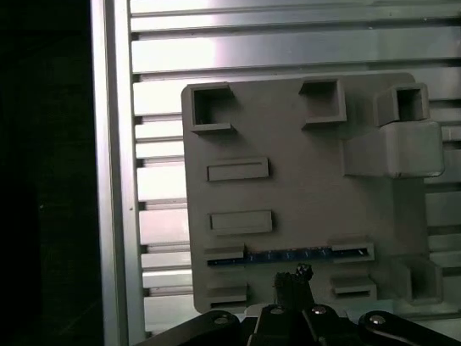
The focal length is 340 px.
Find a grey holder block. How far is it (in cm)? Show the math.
Location: (403, 103)
Opposite edges: (374, 107), (428, 99)
Size in the image = sqrt((428 - 374)^2 + (107 - 99)^2) = 55 px
Actual size ≈ 4.6 cm
Depth = focal length * actual size / size in the image = 340 * 4.6 / 55 = 28.4 cm
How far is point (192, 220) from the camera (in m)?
0.30
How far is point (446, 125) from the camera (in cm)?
31.7
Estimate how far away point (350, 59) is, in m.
0.32
